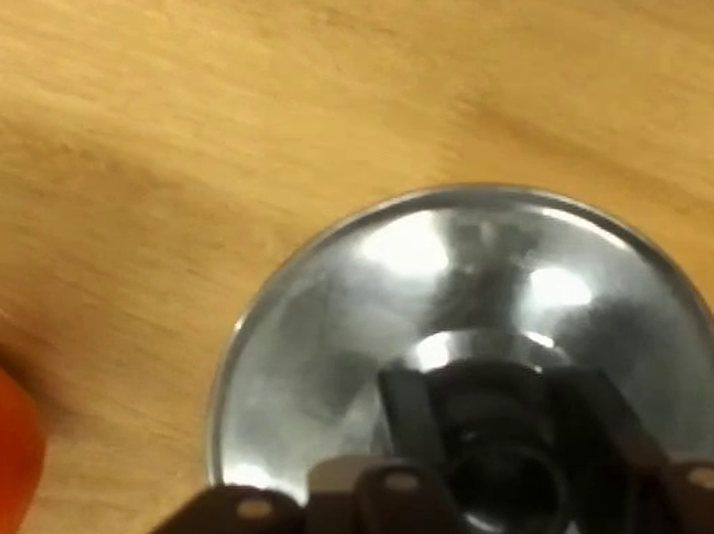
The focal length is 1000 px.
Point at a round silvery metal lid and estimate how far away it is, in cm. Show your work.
Position in the image: (479, 271)
Opposite edges: (223, 358), (708, 310)
Size in the image = sqrt((708 - 223)^2 + (358 - 310)^2) = 487 px
True size: about 8.8 cm
Depth = focal length * true size / size in the image = 1000 * 8.8 / 487 = 18.1 cm
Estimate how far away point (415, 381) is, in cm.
16.0
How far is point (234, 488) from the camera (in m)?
0.121
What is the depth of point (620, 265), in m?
0.178
